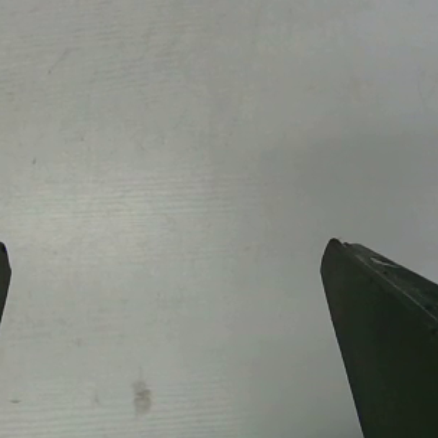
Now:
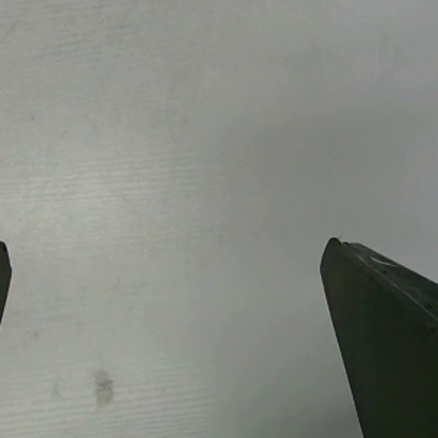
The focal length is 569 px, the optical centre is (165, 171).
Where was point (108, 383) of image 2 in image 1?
[146, 393]
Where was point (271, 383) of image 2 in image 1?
[304, 401]
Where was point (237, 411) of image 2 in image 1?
[269, 426]
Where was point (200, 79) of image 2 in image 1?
[242, 106]
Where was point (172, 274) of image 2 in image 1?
[210, 290]
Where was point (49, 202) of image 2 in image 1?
[95, 218]
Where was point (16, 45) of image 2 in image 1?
[69, 70]
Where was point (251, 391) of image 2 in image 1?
[284, 407]
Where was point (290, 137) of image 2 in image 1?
[327, 163]
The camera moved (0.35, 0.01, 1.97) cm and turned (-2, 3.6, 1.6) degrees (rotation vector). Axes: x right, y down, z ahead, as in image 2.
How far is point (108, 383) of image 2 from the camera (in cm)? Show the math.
In image 1: (146, 393)
Lens distortion: small
Without the rotation = (146, 393) rotated by (2, -3.6, -1.6) degrees = (116, 372)
Parallax in y = 372 − 383 = -11 px
Pixels from centre = 372 − 171 = 201 px
Depth = (focal length × move down − pixels from centre × move ahead) / parallax = (569 × 0.01 − 201 × 1.97) / (-11) = (5.69 − 395.97) / (-11) = -390.28 / (-11) = 35.5 cm
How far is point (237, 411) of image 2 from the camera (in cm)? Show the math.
In image 1: (269, 426)
Lens distortion: small
Without the rotation = (269, 426) rotated by (2, -3.6, -1.6) degrees = (238, 398)
Parallax in y = 398 − 411 = -13 px
Pixels from centre = 398 − 171 = 227 px
Depth = (focal length × move down − pixels from centre × move ahead) / parallax = (569 × 0.01 − 227 × 1.97) / (-13) = (5.69 − 447.19) / (-13) = -441.5 / (-13) = 34.0 cm
